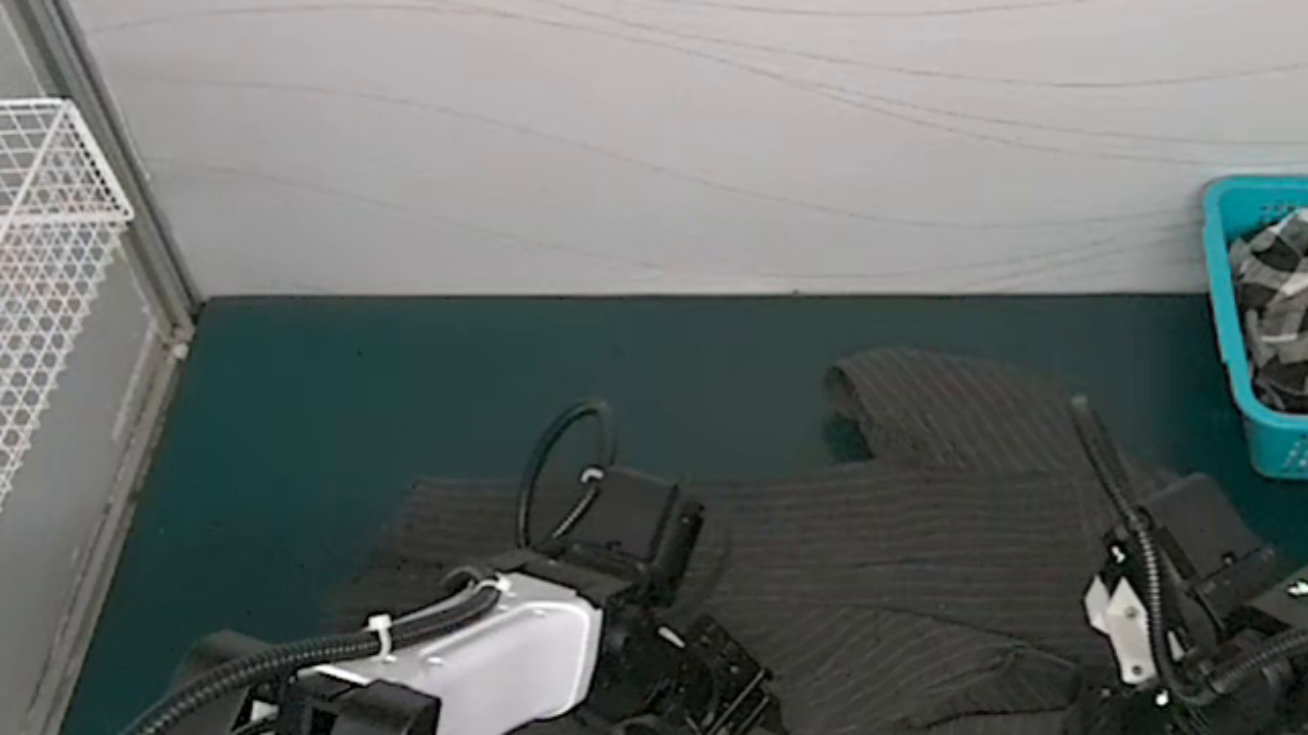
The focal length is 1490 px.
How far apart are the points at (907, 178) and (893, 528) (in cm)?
29.2
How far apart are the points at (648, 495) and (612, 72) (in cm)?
42.4
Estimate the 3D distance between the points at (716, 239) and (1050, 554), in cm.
38.9
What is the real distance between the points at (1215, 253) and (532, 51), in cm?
53.4
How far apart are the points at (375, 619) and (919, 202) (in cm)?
72.8
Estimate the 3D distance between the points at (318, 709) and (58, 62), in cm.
73.1
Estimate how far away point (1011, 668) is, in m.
0.97
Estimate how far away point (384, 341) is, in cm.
123.4
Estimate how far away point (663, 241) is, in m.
1.22
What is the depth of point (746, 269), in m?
1.26
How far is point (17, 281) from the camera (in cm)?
71.6
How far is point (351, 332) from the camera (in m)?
1.25
